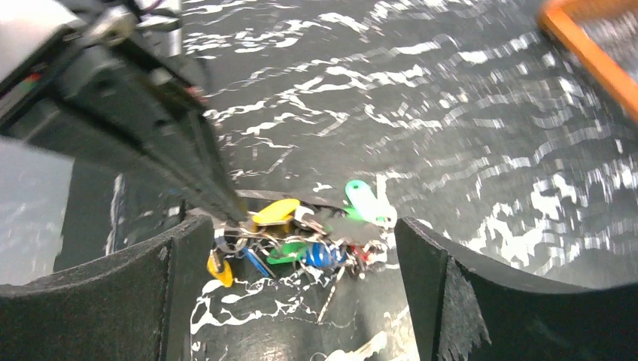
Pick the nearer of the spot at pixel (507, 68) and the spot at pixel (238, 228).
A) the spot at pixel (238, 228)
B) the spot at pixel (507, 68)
A)
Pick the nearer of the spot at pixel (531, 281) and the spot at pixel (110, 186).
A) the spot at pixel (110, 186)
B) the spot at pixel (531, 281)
B)
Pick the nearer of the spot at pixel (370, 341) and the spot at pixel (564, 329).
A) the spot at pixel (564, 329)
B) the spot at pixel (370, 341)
A)
